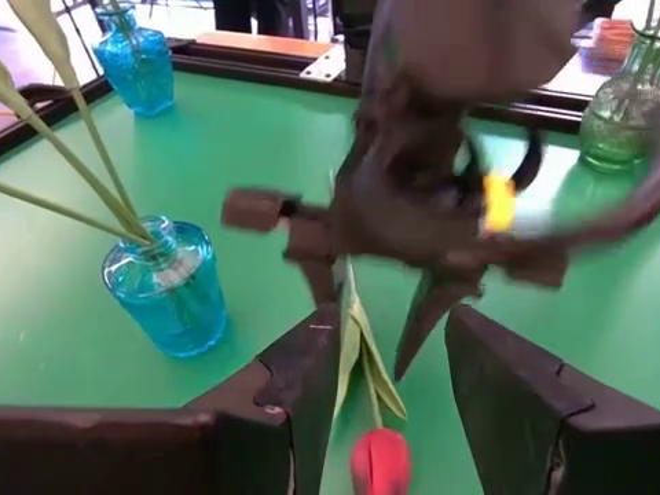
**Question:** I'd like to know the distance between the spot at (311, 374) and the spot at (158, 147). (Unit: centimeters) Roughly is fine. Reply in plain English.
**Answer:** In the real scene, the spot at (311, 374) and the spot at (158, 147) are separated by 54 centimeters, point to point.

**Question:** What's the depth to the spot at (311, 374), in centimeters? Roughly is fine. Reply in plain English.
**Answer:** The spot at (311, 374) is at a depth of 8 centimeters.

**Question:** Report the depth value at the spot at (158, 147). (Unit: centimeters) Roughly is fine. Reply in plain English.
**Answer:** The depth of the spot at (158, 147) is 55 centimeters.

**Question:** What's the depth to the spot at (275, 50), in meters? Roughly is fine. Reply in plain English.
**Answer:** Measured from the camera, the spot at (275, 50) is 0.73 meters away.

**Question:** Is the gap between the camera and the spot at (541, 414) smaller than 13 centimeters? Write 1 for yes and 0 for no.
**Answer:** 1

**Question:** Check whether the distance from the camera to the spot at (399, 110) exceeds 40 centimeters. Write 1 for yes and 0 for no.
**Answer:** 0

